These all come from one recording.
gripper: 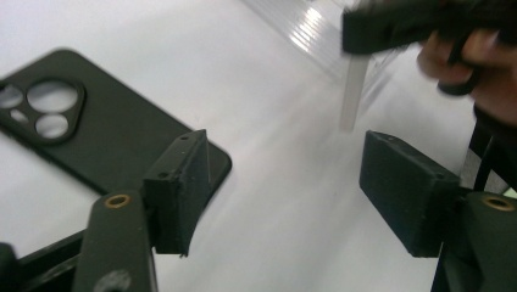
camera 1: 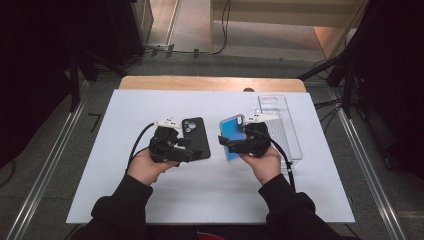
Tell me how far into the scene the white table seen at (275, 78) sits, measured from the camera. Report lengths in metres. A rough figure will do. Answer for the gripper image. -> 0.28
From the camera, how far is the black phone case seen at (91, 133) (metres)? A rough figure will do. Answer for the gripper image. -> 0.18
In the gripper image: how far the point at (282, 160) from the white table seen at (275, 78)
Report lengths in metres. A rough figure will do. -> 0.10
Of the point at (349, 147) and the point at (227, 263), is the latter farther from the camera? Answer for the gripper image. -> no
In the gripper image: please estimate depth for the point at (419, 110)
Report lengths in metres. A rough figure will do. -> 0.35
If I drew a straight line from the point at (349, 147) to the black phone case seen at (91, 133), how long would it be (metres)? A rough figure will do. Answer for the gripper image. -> 0.23
